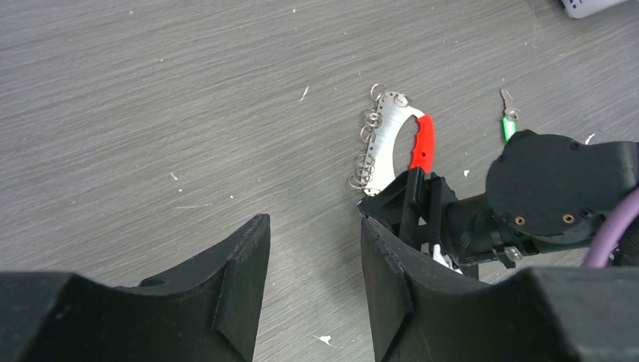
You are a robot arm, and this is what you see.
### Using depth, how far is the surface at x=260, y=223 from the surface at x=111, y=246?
Roughly 284 mm.

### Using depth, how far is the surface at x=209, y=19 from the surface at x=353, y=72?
Roughly 197 mm.

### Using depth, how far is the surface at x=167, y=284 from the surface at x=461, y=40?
Roughly 544 mm.

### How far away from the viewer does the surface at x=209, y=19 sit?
The surface at x=209, y=19 sits about 412 mm away.

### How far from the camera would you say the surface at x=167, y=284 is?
It's about 69 mm away.

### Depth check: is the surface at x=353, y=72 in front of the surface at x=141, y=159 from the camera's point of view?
No.

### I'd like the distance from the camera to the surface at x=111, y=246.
It's 333 mm away.

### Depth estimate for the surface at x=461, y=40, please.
The surface at x=461, y=40 sits about 490 mm away.

